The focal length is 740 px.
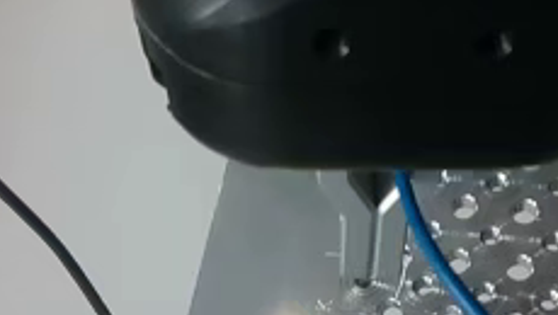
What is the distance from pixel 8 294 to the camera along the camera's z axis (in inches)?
11.51

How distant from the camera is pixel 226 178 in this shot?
0.285 metres

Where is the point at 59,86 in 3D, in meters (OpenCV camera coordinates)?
(-0.095, -0.031, 0.331)

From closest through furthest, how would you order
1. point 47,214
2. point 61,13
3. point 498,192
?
point 498,192, point 47,214, point 61,13

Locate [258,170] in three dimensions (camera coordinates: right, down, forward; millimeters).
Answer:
(-8, 5, 282)

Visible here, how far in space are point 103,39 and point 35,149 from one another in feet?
0.187

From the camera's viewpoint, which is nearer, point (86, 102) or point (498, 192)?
point (498, 192)

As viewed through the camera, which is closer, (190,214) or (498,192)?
(498,192)

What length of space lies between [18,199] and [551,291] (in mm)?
214

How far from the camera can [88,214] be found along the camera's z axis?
296mm

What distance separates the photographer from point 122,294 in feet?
0.903

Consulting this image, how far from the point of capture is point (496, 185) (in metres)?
0.251

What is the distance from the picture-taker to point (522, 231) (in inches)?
9.50

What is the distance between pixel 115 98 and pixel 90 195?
0.044 metres

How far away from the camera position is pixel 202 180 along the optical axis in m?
0.287

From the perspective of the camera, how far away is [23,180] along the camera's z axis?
0.314 metres

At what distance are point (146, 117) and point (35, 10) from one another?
0.296 feet

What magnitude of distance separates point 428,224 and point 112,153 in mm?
133

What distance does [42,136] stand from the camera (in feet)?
1.053

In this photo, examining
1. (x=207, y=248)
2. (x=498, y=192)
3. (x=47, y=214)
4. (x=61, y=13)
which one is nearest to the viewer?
(x=498, y=192)

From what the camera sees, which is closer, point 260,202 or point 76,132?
point 260,202

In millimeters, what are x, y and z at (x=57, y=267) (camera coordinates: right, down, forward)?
(-88, 44, 294)

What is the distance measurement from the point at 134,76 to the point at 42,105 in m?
0.043
